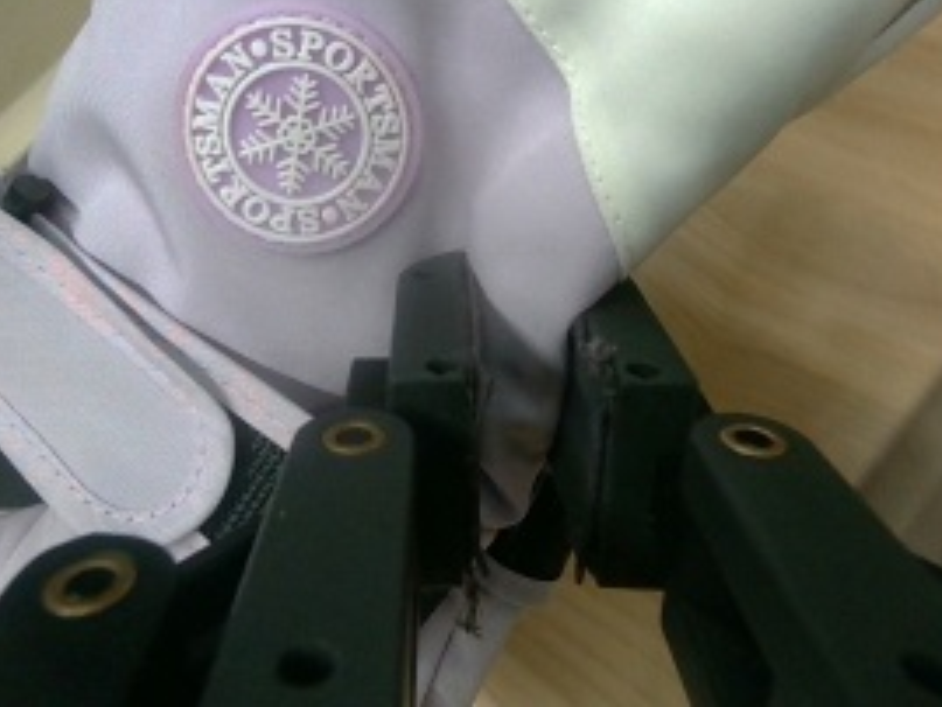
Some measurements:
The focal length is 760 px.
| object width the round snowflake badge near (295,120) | 0.028 metres |
